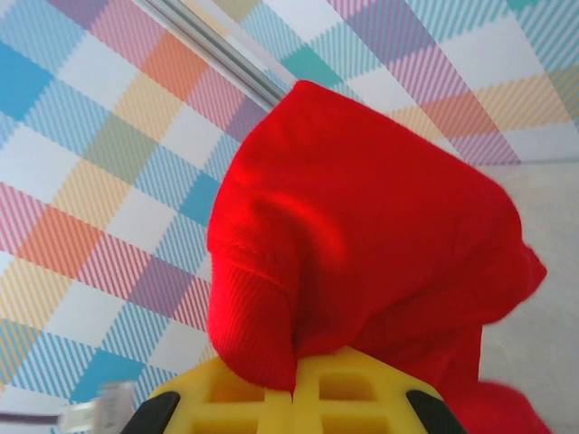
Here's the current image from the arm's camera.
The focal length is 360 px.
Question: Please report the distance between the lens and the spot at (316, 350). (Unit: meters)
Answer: 0.078 meters

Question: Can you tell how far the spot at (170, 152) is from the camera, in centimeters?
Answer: 62.2 centimeters

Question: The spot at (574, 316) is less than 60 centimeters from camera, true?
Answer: yes

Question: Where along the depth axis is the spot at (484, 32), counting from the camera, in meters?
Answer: 0.389 meters

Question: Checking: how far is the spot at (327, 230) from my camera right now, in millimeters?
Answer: 84 millimeters

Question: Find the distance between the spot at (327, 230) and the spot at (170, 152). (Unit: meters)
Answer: 0.589 meters

